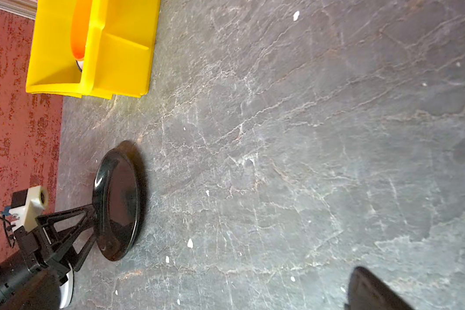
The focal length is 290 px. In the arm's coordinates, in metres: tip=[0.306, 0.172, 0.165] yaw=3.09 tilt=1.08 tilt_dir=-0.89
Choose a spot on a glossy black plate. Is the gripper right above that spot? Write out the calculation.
Glossy black plate: pixel (119, 200)
Spot straight below the gripper: (380, 242)
Gap right in the image ≈ -0.350 m
Gap up in the image ≈ 0.027 m
Image right, in the arm's axes = (cos(yaw), sin(yaw)) = (cos(3.09), sin(3.09)) = (-0.999, 0.052)
Image up, in the arm's axes = (-sin(yaw), cos(yaw)) = (-0.052, -0.999)
Move = gap right × image right + gap up × image up = -0.350 × (-0.999, 0.052) + 0.027 × (-0.052, -0.999) = (0.348, -0.045) m
Target = tip + move = (0.306, 0.172) + (0.348, -0.045) = (0.654, 0.127) m
Length of the move = √(0.348² + (-0.045)²) = 0.351 m
Lined up (within 0.02 m)? 0.351 ≥ 0.02, so no
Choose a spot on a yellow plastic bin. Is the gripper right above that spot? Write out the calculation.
Yellow plastic bin: pixel (130, 15)
Spot straight below the gripper: (380, 242)
Gap right in the image ≈ -0.245 m
Gap up in the image ≈ 0.252 m
Image right, in the arm's axes = (cos(yaw), sin(yaw)) = (cos(3.09), sin(3.09)) = (-0.999, 0.052)
Image up, in the arm's axes = (-sin(yaw), cos(yaw)) = (-0.052, -0.999)
Move = gap right × image right + gap up × image up = -0.245 × (-0.999, 0.052) + 0.252 × (-0.052, -0.999) = (0.232, -0.264) m
Target = tip + move = (0.306, 0.172) + (0.232, -0.264) = (0.538, -0.092) m
Length of the move = √(0.232² + (-0.264)²) = 0.351 m
Lined up (within 0.02 m)? 0.351 ≥ 0.02, so no
